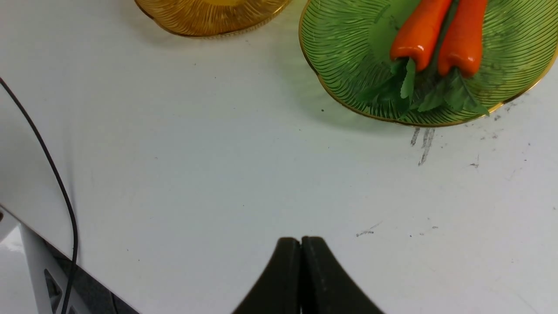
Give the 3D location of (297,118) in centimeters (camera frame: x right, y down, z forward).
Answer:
(1.2, -5.1, 44.2)

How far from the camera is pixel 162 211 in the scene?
17.61 inches

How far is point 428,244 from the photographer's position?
37.0 cm

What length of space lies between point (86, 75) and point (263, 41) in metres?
0.250

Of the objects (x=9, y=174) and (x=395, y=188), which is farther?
(x=9, y=174)

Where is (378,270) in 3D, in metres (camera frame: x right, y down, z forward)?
(0.086, 0.100, 0.374)

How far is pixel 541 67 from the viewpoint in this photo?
0.359 m

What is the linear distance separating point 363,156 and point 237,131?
147mm

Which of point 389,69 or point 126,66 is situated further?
point 126,66

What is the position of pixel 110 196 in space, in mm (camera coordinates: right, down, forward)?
(-209, 38, 470)

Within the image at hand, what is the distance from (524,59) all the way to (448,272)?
0.220 meters

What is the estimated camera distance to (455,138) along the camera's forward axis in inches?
15.52

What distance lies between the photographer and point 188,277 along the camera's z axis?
0.417 meters

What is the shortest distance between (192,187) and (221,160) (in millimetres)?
46

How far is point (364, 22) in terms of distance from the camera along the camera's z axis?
455 millimetres

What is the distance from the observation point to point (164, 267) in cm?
42.7

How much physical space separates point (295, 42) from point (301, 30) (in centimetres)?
3.9

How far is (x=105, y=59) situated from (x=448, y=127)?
0.444 metres

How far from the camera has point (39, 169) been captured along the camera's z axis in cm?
50.8

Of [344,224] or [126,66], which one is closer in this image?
[344,224]

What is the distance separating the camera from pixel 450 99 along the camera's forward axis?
1.204 feet
